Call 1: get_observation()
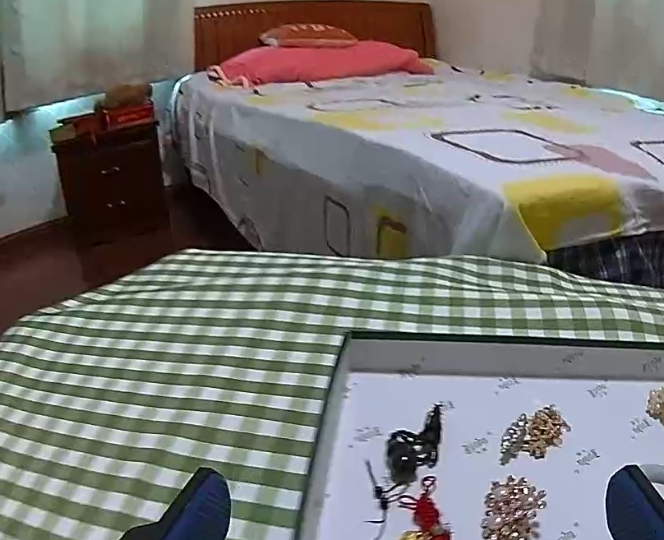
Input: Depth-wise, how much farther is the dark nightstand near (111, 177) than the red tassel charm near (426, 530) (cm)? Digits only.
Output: 171.0
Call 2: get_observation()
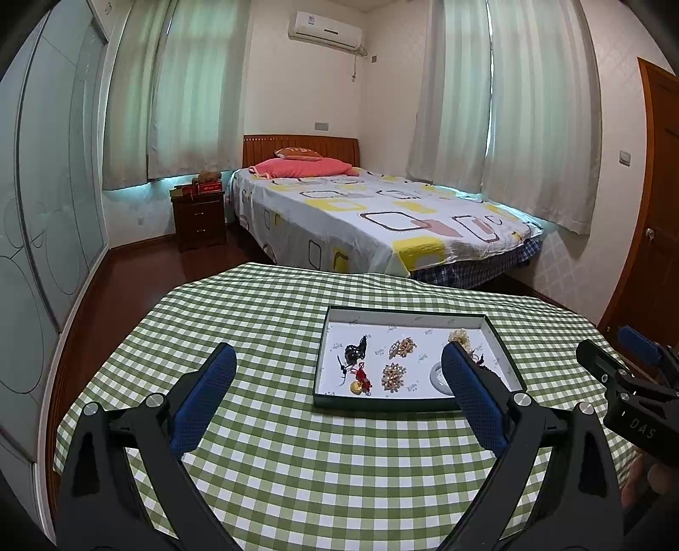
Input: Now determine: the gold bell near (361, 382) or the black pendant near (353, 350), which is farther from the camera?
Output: black pendant
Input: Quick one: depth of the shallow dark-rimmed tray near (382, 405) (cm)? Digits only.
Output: 31.1
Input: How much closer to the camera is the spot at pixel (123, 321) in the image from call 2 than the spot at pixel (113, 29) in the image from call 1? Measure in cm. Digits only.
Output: 86.9
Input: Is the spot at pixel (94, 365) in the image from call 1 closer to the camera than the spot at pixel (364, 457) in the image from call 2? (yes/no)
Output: No.
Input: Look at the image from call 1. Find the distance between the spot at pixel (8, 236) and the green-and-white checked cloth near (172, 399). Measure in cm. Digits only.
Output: 229.7
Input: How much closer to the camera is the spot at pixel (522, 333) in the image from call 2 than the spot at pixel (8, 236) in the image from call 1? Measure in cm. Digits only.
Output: 163.7
